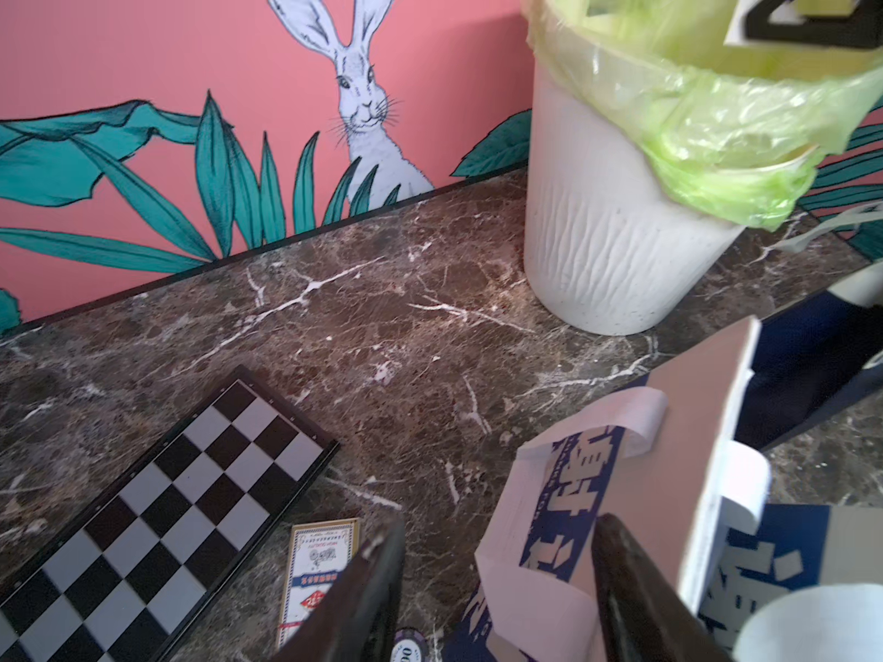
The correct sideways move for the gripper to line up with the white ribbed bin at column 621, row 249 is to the right.
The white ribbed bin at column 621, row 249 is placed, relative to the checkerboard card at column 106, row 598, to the right in this shot.
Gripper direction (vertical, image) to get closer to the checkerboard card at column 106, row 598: down.
